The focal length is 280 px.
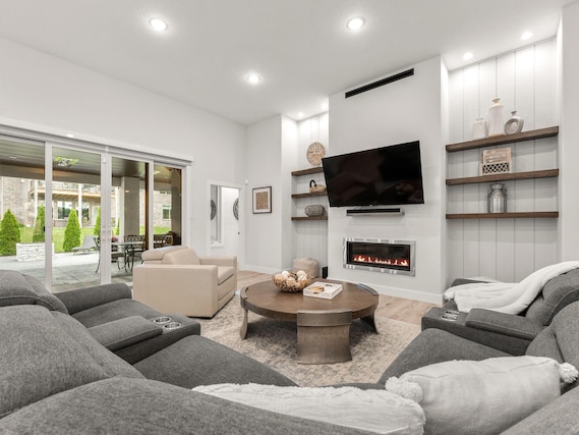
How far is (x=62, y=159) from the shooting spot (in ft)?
12.2

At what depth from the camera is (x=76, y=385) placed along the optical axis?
541mm

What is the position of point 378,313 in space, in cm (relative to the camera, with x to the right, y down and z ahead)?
(104, 113, 332)

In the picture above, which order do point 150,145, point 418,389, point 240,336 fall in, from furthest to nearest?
point 150,145 > point 240,336 > point 418,389

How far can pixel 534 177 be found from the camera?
3.36m

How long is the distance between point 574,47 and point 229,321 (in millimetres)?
4563

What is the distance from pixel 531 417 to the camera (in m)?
0.48

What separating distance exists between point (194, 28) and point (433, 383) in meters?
3.80

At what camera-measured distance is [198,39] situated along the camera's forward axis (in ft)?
10.8

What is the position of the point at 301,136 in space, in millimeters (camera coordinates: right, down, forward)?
(241, -1713, 5828)

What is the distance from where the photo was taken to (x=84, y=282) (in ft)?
12.9

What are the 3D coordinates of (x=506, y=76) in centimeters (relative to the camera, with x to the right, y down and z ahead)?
(280, -182, 370)

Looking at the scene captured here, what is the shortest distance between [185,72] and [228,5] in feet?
4.88

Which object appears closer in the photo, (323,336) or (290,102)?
(323,336)

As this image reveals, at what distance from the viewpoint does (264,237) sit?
5.76 meters

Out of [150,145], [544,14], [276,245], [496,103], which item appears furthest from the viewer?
[276,245]

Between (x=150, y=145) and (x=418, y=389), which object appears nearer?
(x=418, y=389)

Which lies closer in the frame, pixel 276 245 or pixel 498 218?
pixel 498 218

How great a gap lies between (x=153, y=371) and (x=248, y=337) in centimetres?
146

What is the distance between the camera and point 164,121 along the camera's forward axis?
4661 mm

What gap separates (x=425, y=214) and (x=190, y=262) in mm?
3246

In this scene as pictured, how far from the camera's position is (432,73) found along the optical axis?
3.75 meters

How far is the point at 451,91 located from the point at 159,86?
4.43 metres
